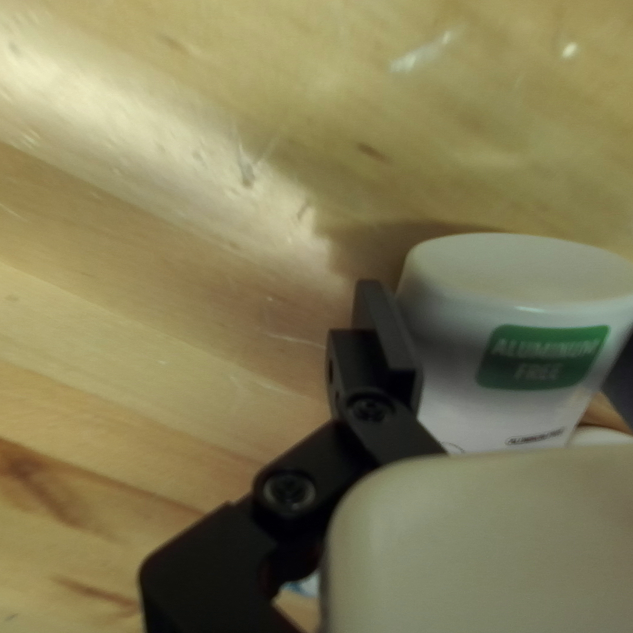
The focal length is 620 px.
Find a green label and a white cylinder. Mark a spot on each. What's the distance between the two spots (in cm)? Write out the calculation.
Green label: pixel (538, 357), depth ≈ 13.3 cm
White cylinder: pixel (522, 304), depth ≈ 12.8 cm
Gap in the image plane ≈ 1.2 cm
Depth gap = 13.3 − 12.8 = 0.5 cm
Total distance = √(gap in the image plane² + depth gap²) = √(1.2² + 0.5²) = 1.3 cm
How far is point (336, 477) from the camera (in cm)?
10.1
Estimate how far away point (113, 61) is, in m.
0.148
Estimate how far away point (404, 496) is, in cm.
7.4
